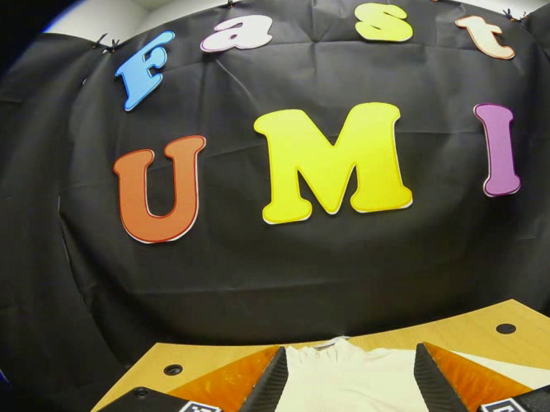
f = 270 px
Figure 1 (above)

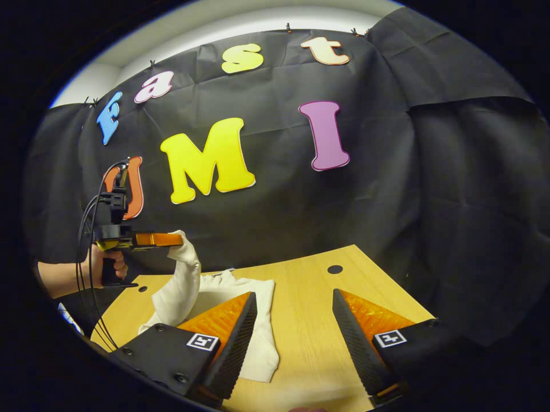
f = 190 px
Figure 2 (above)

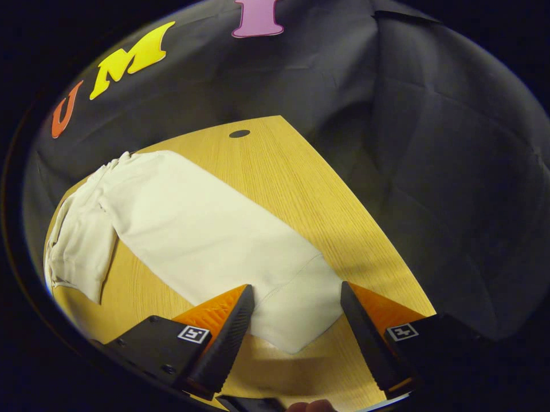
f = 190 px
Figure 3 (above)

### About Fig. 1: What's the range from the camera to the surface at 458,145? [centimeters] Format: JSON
{"answer_cm": 52.5}

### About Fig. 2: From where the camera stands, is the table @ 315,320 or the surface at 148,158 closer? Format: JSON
{"answer": "table @ 315,320"}

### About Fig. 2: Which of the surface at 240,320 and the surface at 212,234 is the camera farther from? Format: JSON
{"answer": "surface at 212,234"}

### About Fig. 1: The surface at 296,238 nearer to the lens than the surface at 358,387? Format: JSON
{"answer": false}

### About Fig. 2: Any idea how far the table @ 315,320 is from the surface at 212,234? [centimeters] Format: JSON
{"answer_cm": 53.7}

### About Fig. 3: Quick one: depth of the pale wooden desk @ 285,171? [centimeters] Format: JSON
{"answer_cm": 26.2}

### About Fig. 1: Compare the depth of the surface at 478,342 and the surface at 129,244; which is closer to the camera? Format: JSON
{"answer": "surface at 478,342"}

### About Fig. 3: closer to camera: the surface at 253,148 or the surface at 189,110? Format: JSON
{"answer": "surface at 253,148"}

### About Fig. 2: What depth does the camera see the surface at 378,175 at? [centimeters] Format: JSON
{"answer_cm": 67.4}

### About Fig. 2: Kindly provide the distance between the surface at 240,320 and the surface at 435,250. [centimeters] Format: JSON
{"answer_cm": 81.2}

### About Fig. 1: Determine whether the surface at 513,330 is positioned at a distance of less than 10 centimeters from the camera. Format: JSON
{"answer": false}

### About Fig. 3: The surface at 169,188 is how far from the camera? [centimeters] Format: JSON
{"answer_cm": 25.6}

